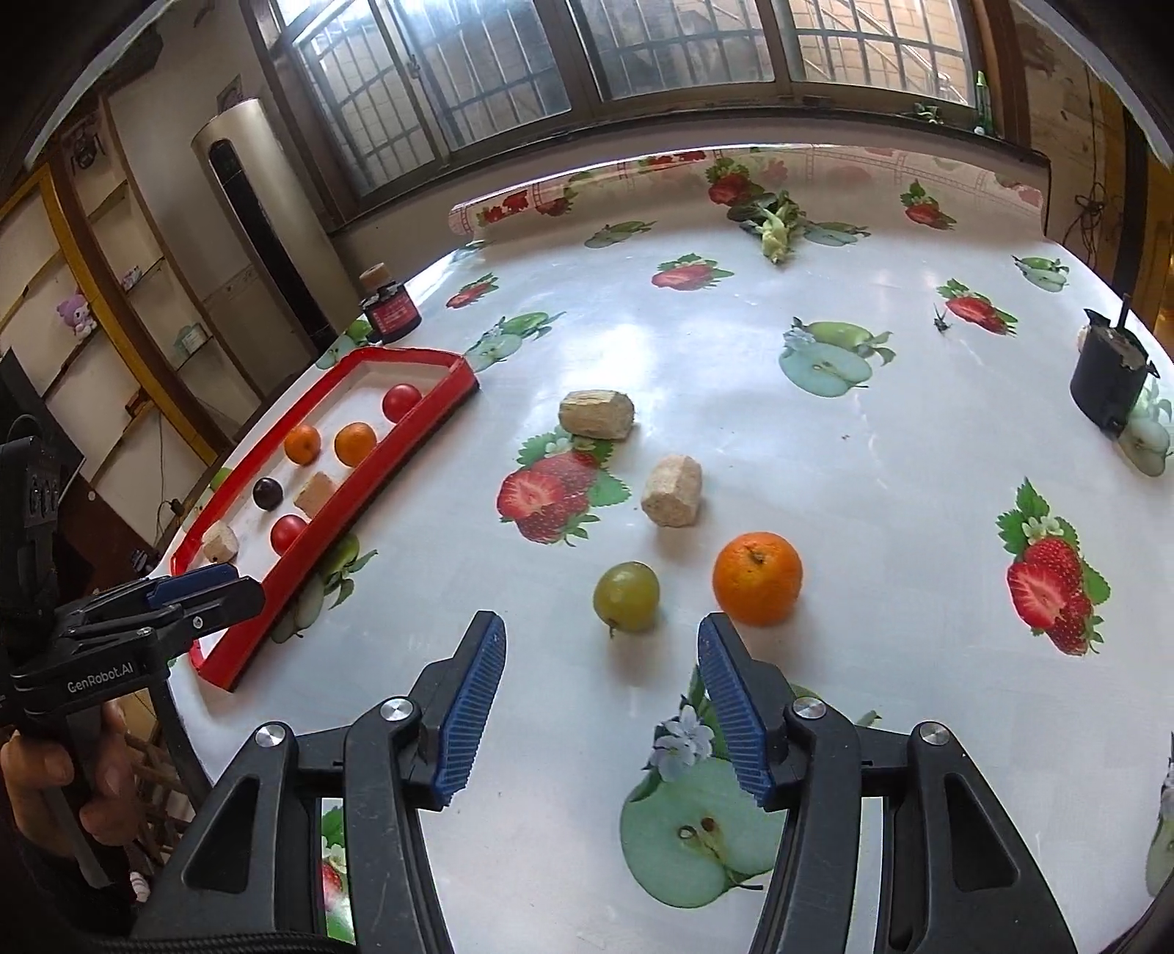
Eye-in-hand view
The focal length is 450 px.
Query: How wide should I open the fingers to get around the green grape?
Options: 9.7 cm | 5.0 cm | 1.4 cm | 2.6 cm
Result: 2.6 cm
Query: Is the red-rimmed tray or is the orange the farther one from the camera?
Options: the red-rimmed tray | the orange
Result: the red-rimmed tray
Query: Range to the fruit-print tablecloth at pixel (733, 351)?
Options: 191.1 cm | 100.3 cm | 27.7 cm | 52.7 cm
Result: 27.7 cm
